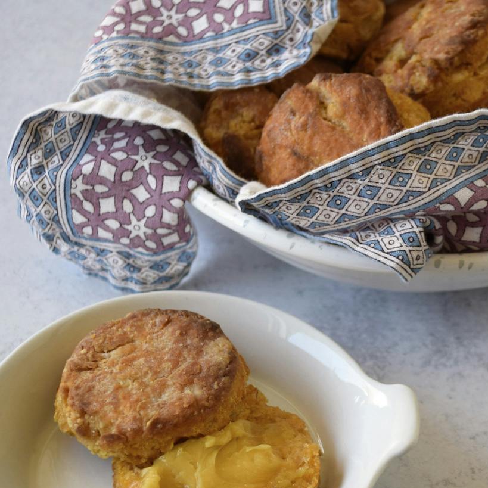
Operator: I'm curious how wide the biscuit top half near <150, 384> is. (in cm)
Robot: 6.6 centimetres
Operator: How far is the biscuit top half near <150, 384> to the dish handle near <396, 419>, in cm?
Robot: 8.5 centimetres
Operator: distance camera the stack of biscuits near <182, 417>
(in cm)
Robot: 38.7 centimetres
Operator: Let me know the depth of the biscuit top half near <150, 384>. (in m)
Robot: 0.400 metres
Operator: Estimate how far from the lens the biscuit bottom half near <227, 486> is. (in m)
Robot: 0.383 metres
